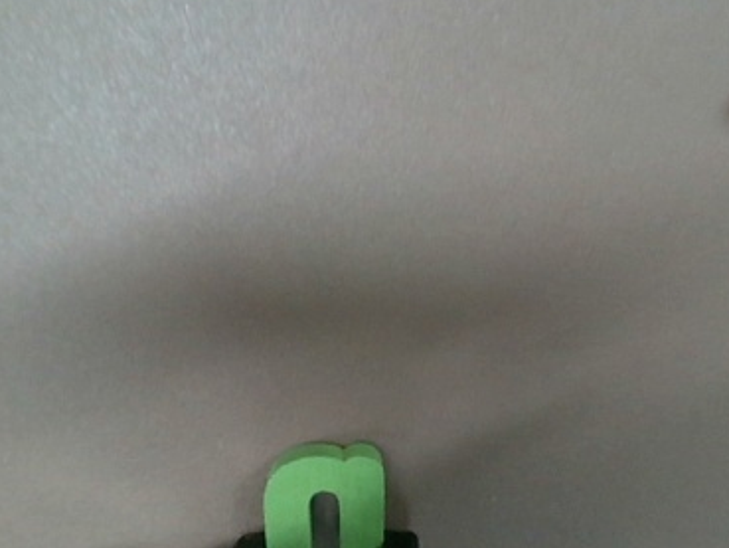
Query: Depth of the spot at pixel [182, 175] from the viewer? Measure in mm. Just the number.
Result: 142
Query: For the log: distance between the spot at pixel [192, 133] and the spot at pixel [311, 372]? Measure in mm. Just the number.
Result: 50
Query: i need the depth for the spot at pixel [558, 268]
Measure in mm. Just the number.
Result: 152
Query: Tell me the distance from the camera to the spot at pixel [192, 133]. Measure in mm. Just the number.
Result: 141
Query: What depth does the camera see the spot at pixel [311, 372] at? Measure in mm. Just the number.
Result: 149
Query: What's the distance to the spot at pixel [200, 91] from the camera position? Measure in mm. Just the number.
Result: 141
